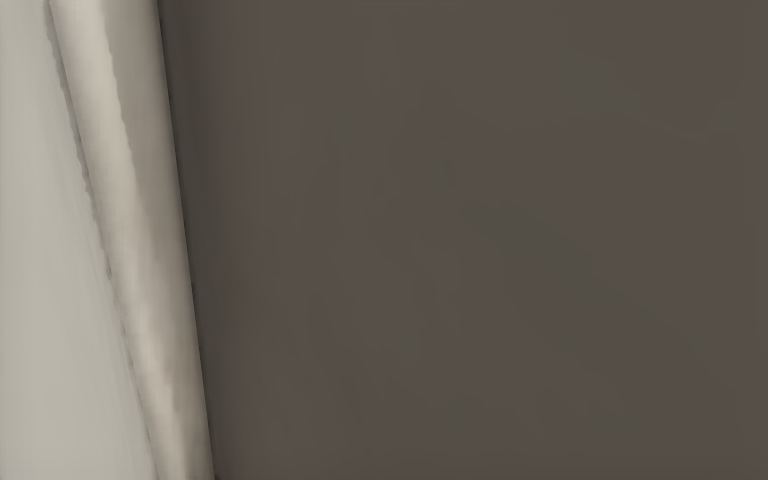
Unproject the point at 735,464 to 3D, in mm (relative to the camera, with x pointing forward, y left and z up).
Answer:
(115, -85, -54)

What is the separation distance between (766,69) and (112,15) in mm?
775

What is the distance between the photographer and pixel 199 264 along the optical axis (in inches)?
31.72

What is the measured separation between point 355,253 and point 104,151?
0.648 m

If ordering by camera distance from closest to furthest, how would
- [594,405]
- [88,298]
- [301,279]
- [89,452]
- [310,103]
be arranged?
1. [89,452]
2. [594,405]
3. [88,298]
4. [310,103]
5. [301,279]

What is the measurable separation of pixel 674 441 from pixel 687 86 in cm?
9.1

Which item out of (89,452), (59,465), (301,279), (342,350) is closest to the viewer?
(59,465)

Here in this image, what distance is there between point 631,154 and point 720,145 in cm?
2.1

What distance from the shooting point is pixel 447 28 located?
17.3cm

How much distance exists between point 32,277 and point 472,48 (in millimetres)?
143

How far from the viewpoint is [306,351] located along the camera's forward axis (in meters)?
0.389

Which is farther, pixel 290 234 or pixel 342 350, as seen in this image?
pixel 290 234

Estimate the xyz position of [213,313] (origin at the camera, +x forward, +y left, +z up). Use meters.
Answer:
(0.775, 0.278, -0.120)

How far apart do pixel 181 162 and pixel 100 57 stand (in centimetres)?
17.9

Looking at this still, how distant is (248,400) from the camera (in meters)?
0.653

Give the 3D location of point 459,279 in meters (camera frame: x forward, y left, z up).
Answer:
(0.195, -0.031, -0.016)

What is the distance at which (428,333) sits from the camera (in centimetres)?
22.3

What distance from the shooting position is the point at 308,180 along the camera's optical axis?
1.034ft

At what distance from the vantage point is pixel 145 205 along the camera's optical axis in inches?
32.39

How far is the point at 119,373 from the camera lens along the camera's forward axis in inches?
11.63

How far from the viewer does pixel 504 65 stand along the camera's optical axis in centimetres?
15.3

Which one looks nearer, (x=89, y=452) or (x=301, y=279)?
(x=89, y=452)

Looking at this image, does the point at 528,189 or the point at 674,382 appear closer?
the point at 674,382
